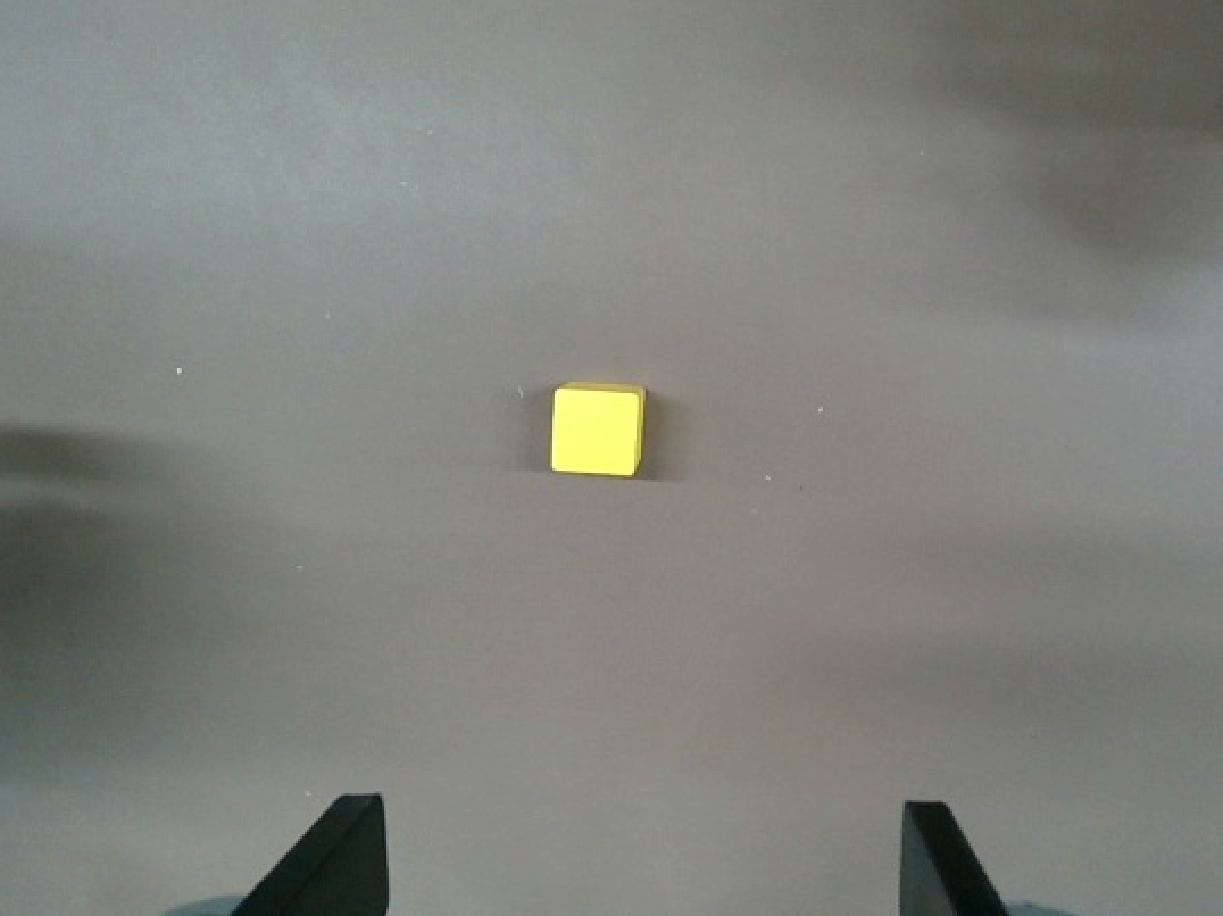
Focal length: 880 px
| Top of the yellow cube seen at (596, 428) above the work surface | 5.2 cm |
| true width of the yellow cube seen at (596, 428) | 5.2 cm |
